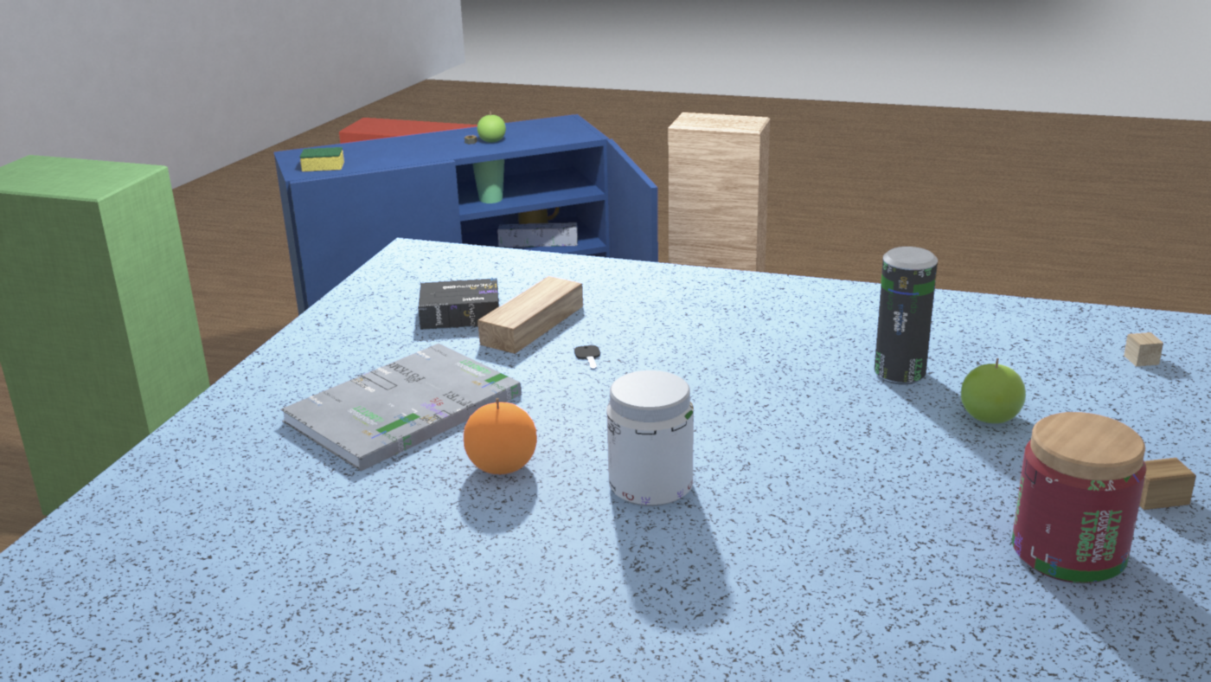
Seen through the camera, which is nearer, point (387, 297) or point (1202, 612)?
point (1202, 612)

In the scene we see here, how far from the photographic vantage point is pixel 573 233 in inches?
114.86

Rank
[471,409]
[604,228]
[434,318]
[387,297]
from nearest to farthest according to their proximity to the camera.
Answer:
[471,409]
[434,318]
[387,297]
[604,228]

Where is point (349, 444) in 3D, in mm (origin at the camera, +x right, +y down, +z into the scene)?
(-240, 97, 1131)

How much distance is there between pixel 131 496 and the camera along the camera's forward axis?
1088 millimetres

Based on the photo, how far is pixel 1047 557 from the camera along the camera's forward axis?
3.072 ft

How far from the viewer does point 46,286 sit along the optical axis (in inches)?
93.64

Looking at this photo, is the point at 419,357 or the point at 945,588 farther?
the point at 419,357

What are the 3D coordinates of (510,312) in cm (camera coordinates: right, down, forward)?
(-10.6, -3.2, 134.9)

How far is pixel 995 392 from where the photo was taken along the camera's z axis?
1131mm

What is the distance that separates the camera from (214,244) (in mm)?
4150

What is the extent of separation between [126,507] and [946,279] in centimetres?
304.4

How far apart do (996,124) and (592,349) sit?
432.5 centimetres

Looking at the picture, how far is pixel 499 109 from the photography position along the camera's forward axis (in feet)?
18.417

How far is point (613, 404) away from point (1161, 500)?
1.546 feet

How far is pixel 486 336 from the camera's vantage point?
52.54 inches

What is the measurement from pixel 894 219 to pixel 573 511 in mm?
3359
